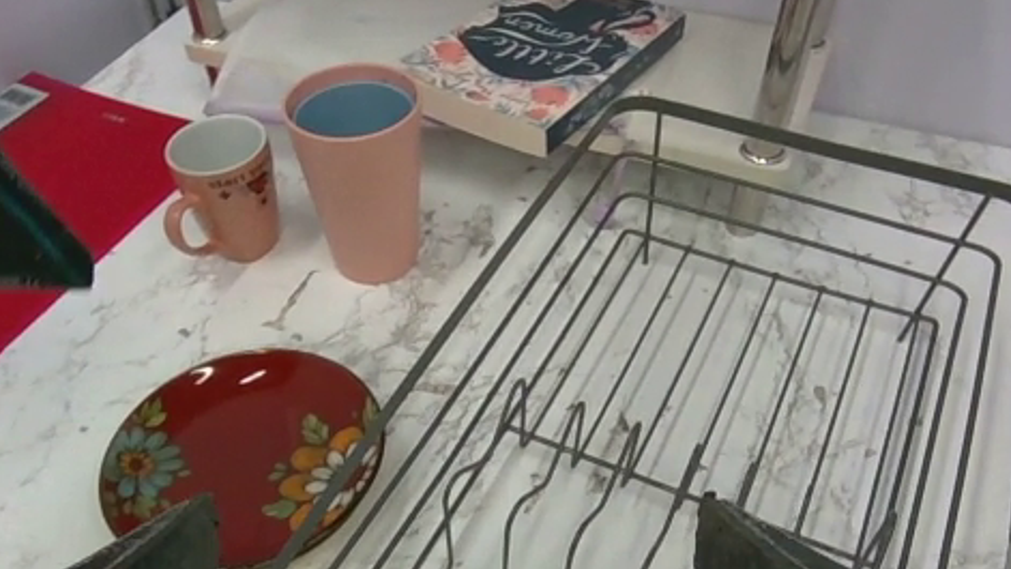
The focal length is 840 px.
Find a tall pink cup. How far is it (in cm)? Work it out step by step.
Location: (350, 112)
Endpoints: (338, 67), (406, 271)
Size in pixels = √((406 - 338)² + (271 - 67)²) = 215 px
True size ≈ 14.0 cm
Depth = focal length × true size / size in pixels = 840 × 14.0 / 215 = 54.7 cm
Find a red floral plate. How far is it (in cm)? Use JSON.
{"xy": [256, 428], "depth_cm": 49.3}
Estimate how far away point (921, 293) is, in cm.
56.9
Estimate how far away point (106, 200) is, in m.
0.669
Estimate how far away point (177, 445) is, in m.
0.487
